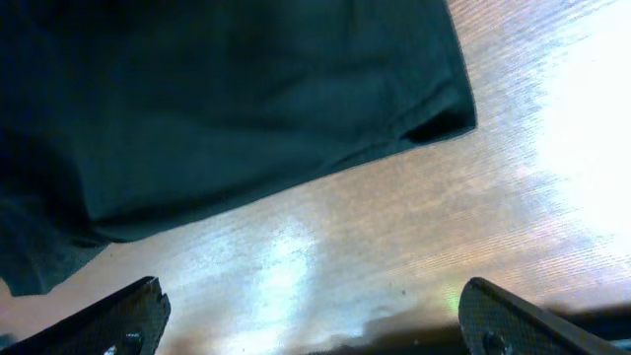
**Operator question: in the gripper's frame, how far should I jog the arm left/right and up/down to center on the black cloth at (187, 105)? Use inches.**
Left by 3.6 in and up by 0.9 in.

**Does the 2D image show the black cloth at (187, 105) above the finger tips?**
Yes.

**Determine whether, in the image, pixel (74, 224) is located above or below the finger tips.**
Above.

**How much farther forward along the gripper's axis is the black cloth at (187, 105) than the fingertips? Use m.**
About 0.160 m.

